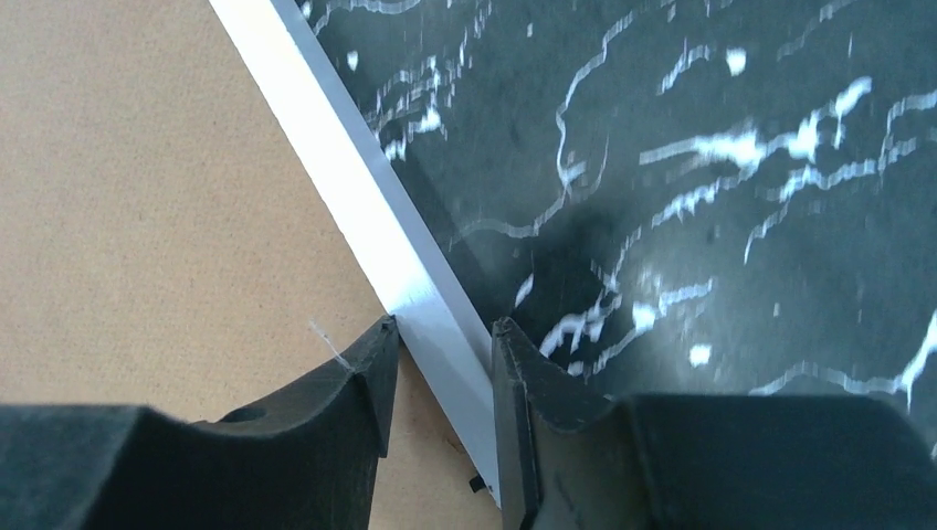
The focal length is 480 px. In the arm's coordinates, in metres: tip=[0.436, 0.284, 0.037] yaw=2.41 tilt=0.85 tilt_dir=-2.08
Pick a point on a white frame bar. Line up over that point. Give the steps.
White frame bar: at (446, 337)
Spot straight below the gripper: (447, 324)
Gap right in the image ≈ 0.000 m
Gap up in the image ≈ -0.004 m
Image right, in the arm's axes = (cos(yaw), sin(yaw)) = (cos(2.41), sin(2.41)) = (-0.744, 0.668)
Image up, in the arm's axes = (-sin(yaw), cos(yaw)) = (-0.668, -0.744)
Move = gap right × image right + gap up × image up = 0.000 × (-0.744, 0.668) + (-0.004) × (-0.668, -0.744) = (0.003, 0.003) m
New position = tip + move = (0.436, 0.284) + (0.003, 0.003) = (0.439, 0.287) m
Distance to move = √(0.003² + 0.003²) = 0.004 m
Lined up already (within 0.02 m)? 0.004 < 0.02, so yes
